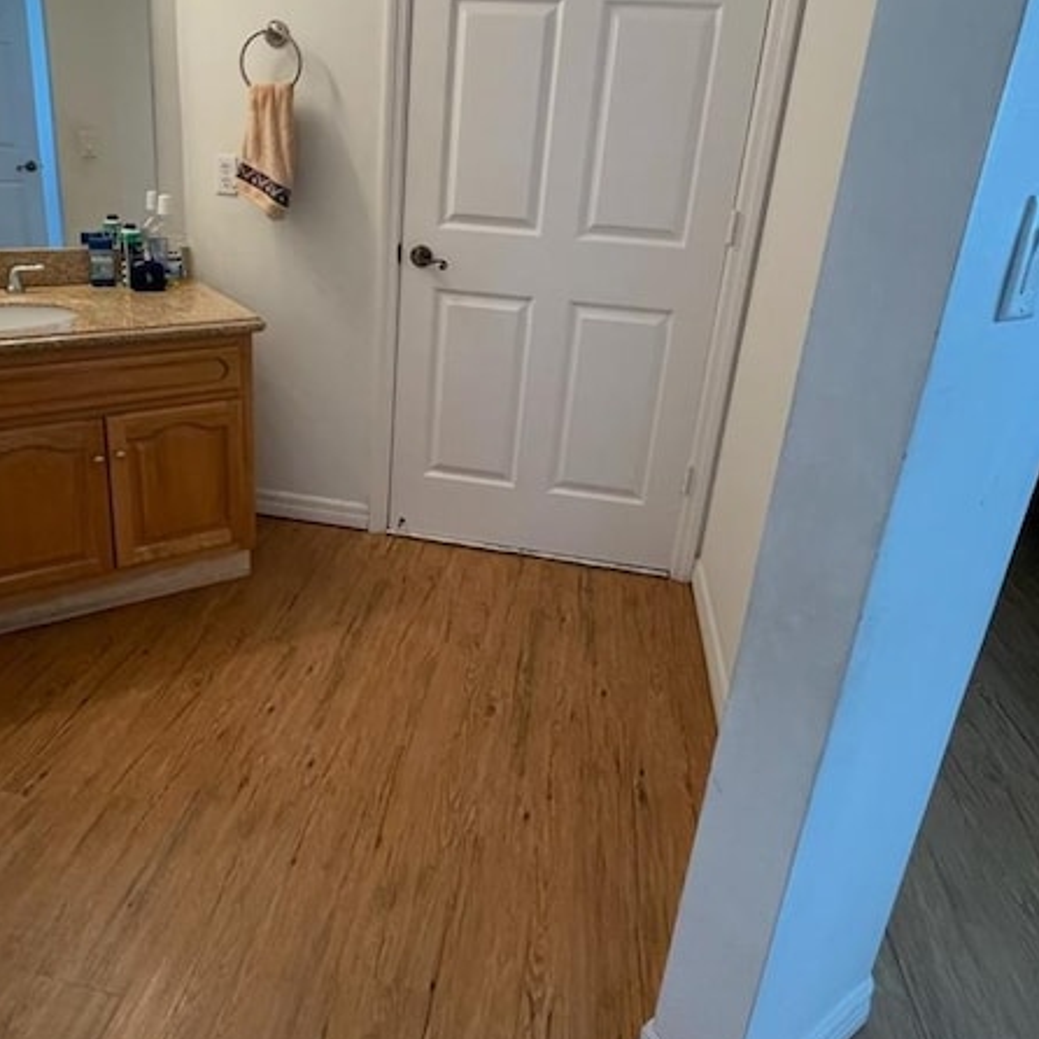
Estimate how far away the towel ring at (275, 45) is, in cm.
235.7
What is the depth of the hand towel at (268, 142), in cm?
235.9
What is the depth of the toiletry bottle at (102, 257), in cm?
240.4
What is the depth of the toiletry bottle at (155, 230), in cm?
248.8
